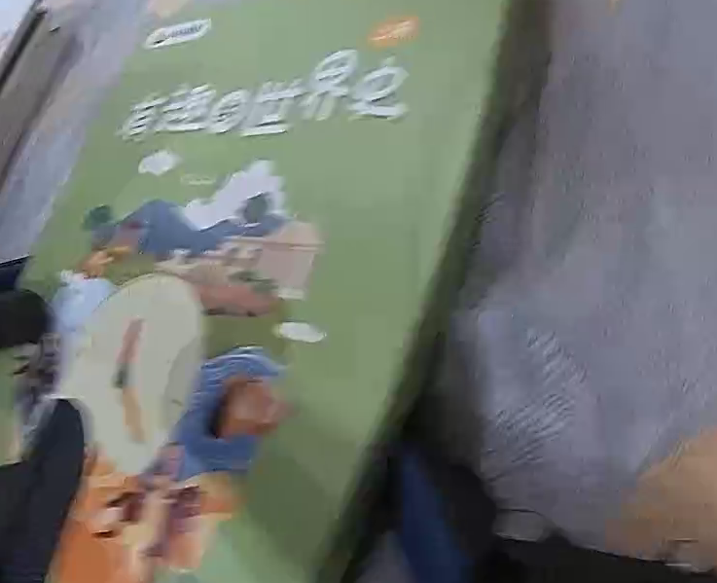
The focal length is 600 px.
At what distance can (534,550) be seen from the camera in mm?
82

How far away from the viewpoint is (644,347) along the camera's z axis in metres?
0.103

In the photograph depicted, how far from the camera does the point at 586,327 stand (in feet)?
0.364

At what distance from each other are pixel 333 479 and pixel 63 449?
0.050 meters

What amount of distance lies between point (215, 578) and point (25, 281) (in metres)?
0.148

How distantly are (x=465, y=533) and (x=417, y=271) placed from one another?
0.165ft

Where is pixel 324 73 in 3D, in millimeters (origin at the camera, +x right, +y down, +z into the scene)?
(-8, -58, 154)

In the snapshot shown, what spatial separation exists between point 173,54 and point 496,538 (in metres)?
0.210

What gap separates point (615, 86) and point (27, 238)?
9.29 inches

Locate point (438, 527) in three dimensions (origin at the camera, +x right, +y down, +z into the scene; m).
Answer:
(0.014, 0.037, 0.090)

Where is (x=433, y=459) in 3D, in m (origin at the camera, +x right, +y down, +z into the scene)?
(0.014, 0.030, 0.105)

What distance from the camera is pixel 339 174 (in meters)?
0.135

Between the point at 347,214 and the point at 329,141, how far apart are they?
0.023 meters

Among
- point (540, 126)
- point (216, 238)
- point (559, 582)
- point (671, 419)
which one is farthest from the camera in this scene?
point (216, 238)

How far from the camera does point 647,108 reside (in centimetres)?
11.8

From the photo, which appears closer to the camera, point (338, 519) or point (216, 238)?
point (338, 519)

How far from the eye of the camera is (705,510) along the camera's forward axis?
0.087 metres

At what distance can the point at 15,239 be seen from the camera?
242 millimetres

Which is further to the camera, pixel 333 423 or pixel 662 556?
pixel 333 423

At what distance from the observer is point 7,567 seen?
0.068 metres

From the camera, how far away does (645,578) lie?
0.247 feet

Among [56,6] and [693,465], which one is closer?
[693,465]

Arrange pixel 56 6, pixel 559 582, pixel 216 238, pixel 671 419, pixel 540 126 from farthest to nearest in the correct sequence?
pixel 56 6, pixel 216 238, pixel 540 126, pixel 671 419, pixel 559 582
